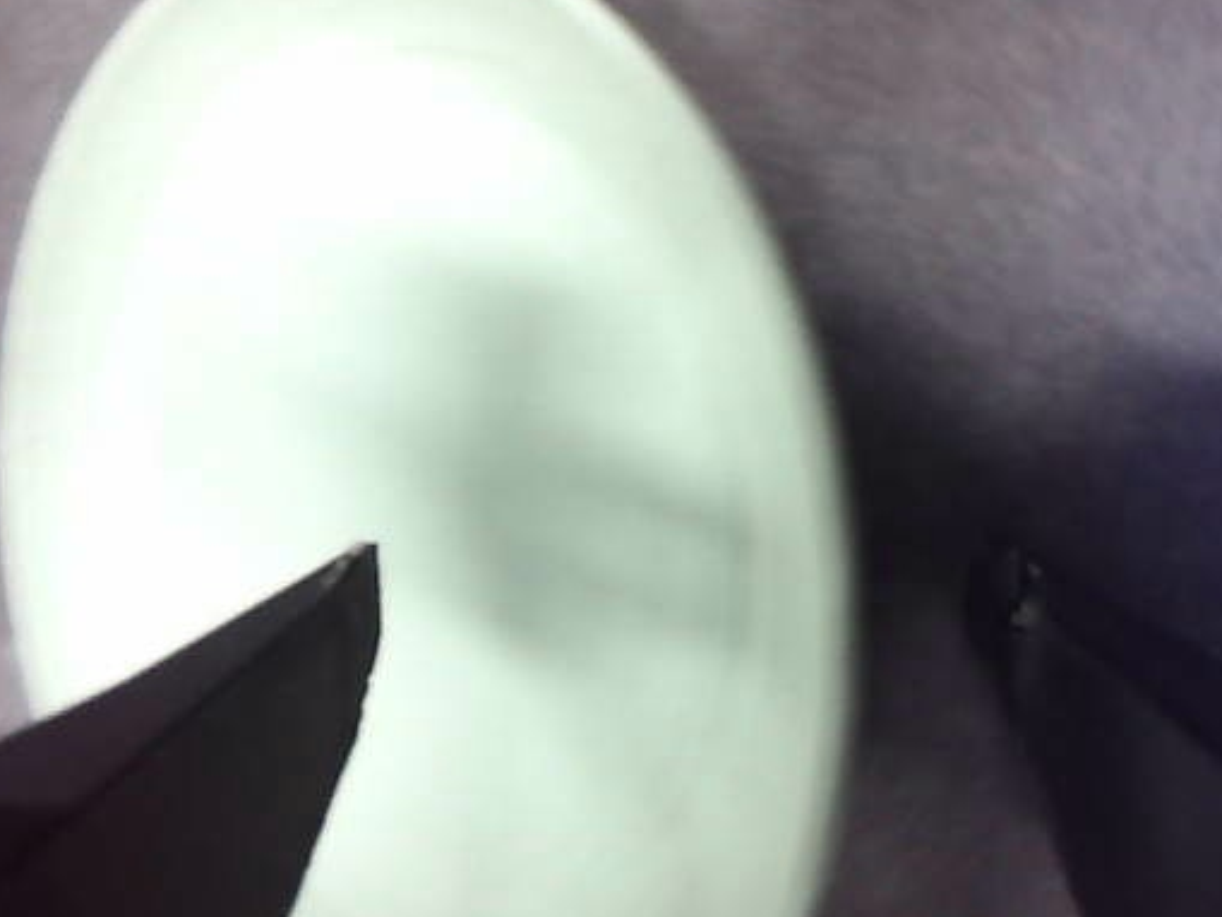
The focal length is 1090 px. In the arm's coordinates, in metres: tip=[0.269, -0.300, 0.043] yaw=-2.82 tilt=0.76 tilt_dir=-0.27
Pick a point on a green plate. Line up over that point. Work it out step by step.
Green plate: at (399, 262)
Going straight down, the gripper lands at: (768, 556)
Error right in the image ~ -0.073 m
Error up in the image ~ 0.046 m
Image right, in the arm's axes = (cos(yaw), sin(yaw)) = (cos(-2.82), sin(-2.82)) = (-0.949, -0.316)
Image up, in the arm's axes = (-sin(yaw), cos(yaw)) = (0.316, -0.949)
Move = error right * image right + error up * image up = -0.073 * (-0.949, -0.316) + 0.046 * (0.316, -0.949) = (0.084, -0.021) m
Target = tip + move = (0.269, -0.300) + (0.084, -0.021) = (0.353, -0.321) m
Length of the move = sqrt(0.084**2 + (-0.021)**2) = 0.087 m
Lined up before the move (within 0.02 m)? 0.087 >= 0.02, so no
